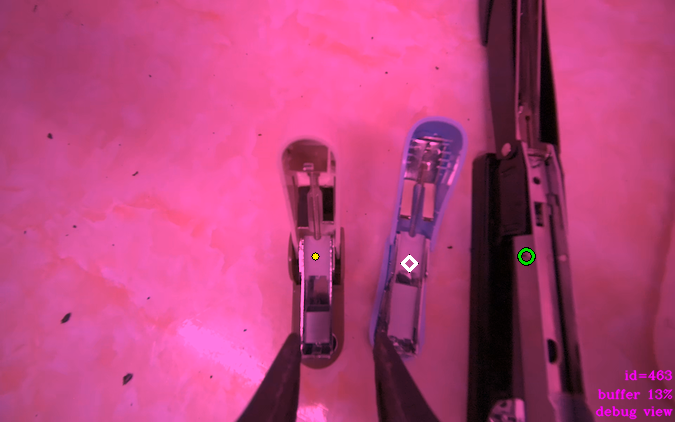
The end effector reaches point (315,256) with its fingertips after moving 0.8 centimeters to the left, 1.7 centimeters up and 3.2 centimeters forward.
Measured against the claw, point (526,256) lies right.
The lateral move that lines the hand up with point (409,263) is 3.9 centimeters to the right.
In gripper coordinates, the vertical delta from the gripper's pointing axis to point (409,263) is 1.2 centimeters up.
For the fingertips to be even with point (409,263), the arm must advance 3.4 centimeters.
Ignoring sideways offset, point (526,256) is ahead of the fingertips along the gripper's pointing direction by 2.7 centimeters.
